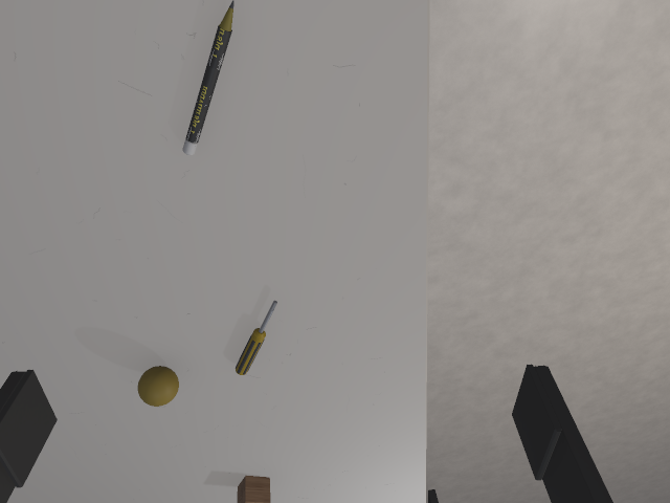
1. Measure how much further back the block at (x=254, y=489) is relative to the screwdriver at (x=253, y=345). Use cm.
20.1 cm
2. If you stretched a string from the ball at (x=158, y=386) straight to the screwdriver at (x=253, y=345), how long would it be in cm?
10.1 cm
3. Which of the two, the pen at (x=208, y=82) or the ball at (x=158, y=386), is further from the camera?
the ball
